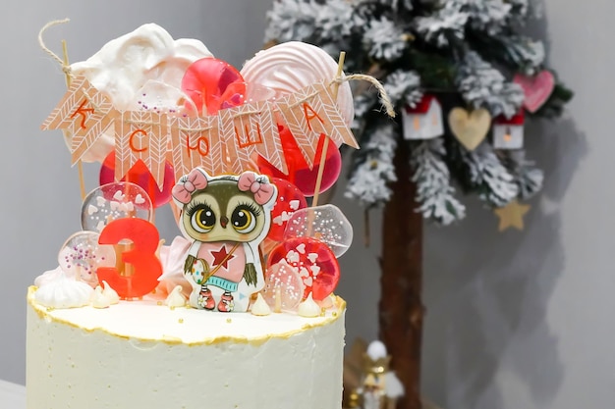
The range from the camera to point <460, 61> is 1011 mm.
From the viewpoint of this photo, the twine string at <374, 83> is 647 mm away.
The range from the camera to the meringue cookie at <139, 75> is 710 mm.
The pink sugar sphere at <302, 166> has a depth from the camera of 698 mm.
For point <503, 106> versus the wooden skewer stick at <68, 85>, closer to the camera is the wooden skewer stick at <68, 85>.
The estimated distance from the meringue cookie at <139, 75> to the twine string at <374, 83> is 158 mm.
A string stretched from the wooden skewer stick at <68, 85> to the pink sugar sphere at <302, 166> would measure 150 mm.
